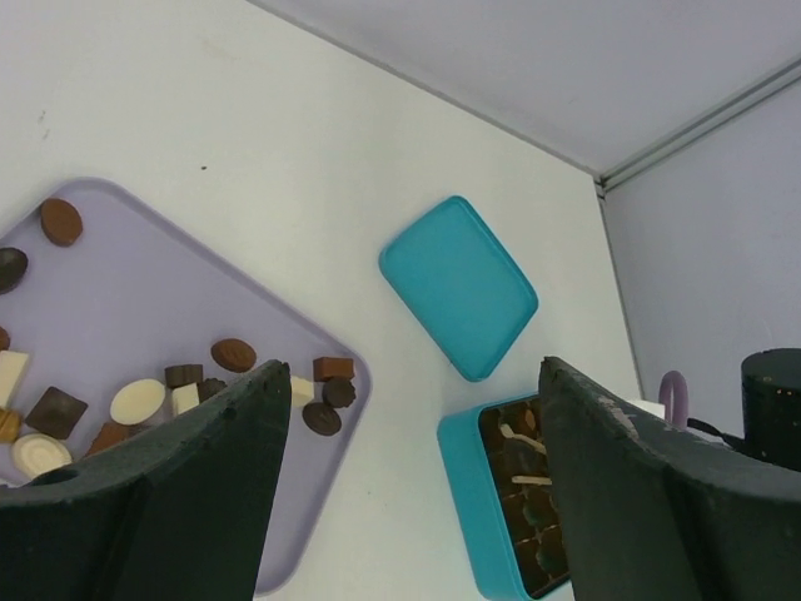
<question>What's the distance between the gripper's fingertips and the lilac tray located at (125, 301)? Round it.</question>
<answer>14 inches</answer>
